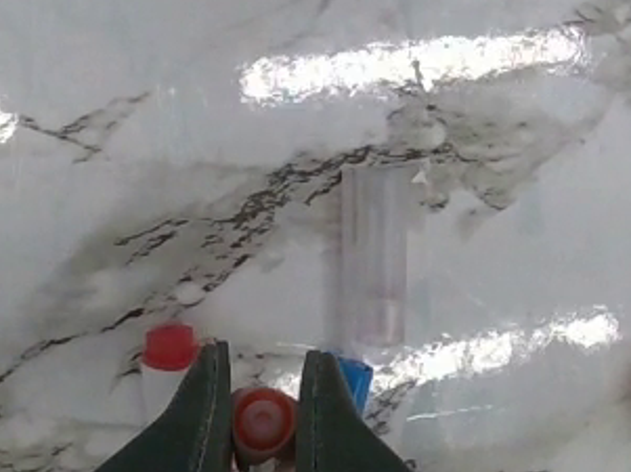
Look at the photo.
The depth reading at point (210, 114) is 175 mm.
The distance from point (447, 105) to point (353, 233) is 37 mm.
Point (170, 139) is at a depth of 174 mm.
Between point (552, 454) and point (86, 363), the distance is 121 mm.
